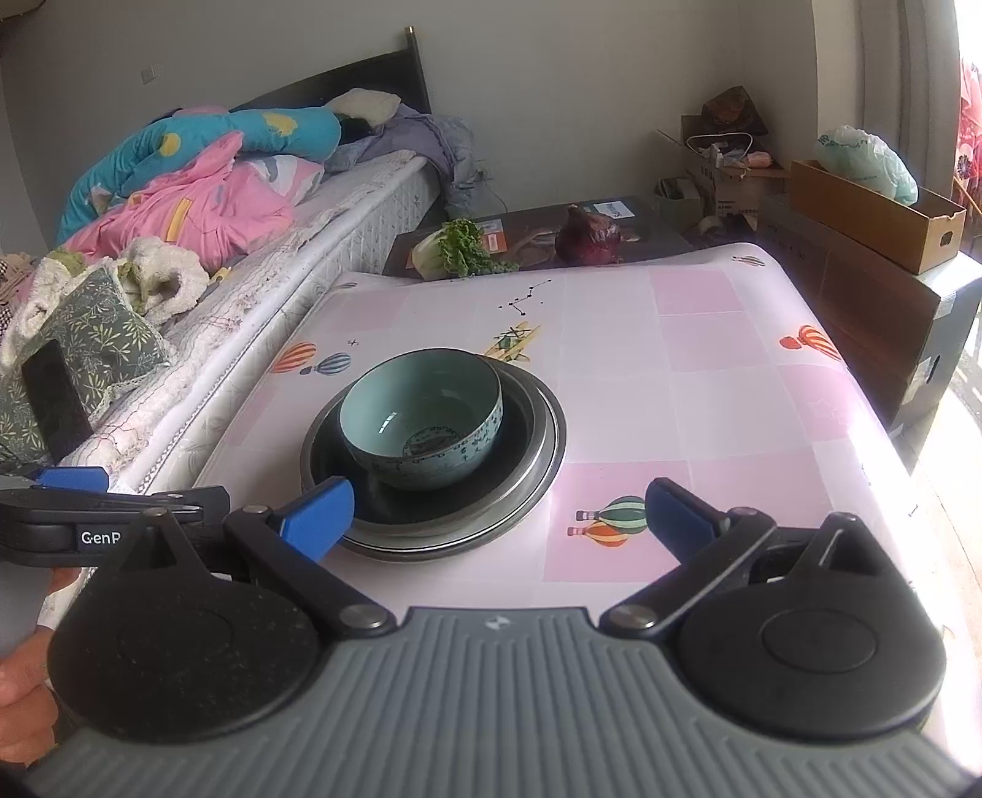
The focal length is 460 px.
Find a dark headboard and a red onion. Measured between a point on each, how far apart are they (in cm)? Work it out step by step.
Dark headboard: at (397, 73), depth: about 152.9 cm
Red onion: at (588, 239), depth: about 63.5 cm
Offset across the image: about 115.1 cm
Depth offset = 152.9 - 63.5 = 89.4 cm
Straight-line distance = sqrt(offset across the image^2 + depth offset^2) = sqrt(115.1^2 + 89.4^2) = 145.7 cm
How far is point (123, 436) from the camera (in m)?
0.361
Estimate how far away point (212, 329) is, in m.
0.538
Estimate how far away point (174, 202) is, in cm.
67.8
